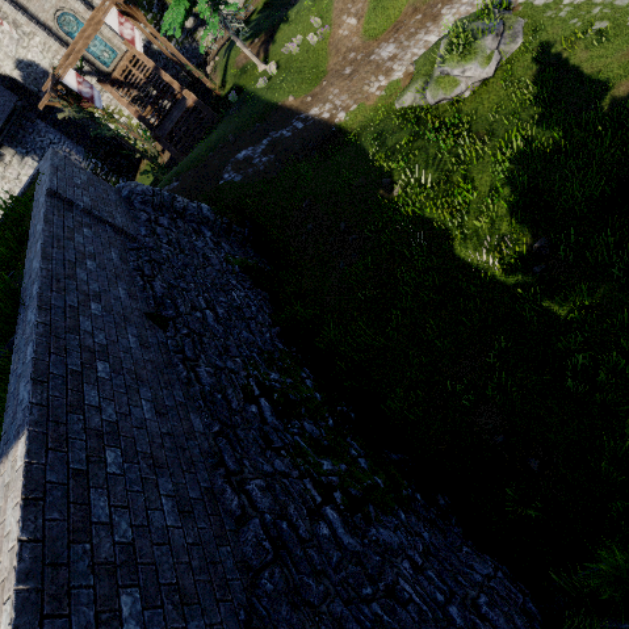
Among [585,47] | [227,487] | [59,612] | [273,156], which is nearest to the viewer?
[59,612]

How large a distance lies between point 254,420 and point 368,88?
50.2 feet

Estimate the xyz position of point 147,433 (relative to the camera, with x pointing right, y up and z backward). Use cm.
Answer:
(-199, -143, -516)

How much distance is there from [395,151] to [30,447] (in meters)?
12.4

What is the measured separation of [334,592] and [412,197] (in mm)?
9246

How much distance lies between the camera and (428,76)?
1437cm

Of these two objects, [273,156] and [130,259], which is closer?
[130,259]

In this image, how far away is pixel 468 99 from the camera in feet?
43.9

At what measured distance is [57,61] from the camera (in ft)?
95.6

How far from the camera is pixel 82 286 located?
6907mm

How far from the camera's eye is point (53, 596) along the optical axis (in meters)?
3.12

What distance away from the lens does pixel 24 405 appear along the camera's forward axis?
4399 mm

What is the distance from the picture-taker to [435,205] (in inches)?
438

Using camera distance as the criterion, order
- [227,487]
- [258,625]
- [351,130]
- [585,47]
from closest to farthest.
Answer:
[258,625]
[227,487]
[585,47]
[351,130]

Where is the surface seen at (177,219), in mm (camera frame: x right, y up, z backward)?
(-4172, 2919, -13041)

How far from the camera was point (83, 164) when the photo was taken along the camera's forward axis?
3087cm

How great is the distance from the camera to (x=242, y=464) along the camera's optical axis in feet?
19.1

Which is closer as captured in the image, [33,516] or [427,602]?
[33,516]

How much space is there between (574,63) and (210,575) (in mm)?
14432

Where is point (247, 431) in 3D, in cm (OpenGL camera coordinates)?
(-102, -178, -652)

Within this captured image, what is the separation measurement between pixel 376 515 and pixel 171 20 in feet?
80.6

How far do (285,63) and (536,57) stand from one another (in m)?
14.2

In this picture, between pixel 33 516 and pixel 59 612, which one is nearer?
pixel 59 612
